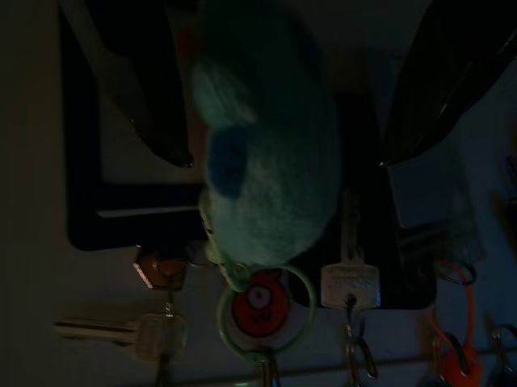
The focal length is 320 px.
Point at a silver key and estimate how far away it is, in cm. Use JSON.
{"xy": [349, 278], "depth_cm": 13.2}
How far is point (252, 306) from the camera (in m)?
0.126
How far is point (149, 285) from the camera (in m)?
0.111
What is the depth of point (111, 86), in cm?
7.2
